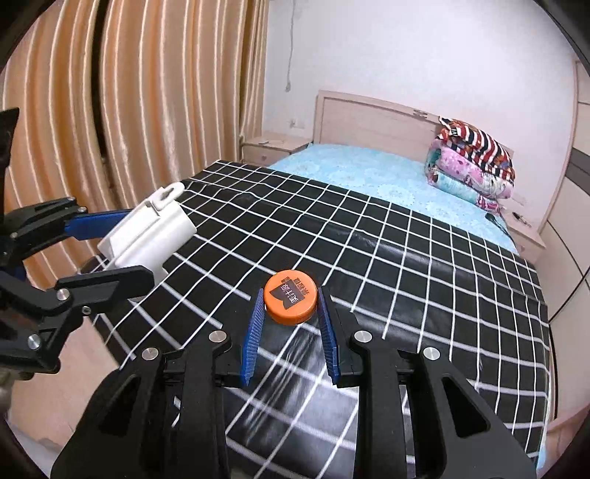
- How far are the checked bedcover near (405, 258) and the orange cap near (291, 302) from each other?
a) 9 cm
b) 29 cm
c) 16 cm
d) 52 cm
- b) 29 cm
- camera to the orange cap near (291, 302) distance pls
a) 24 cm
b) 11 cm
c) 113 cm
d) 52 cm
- b) 11 cm
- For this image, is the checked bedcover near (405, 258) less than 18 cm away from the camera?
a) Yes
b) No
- b) No
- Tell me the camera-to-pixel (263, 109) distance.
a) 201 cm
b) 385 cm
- a) 201 cm
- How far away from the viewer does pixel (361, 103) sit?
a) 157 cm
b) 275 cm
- a) 157 cm
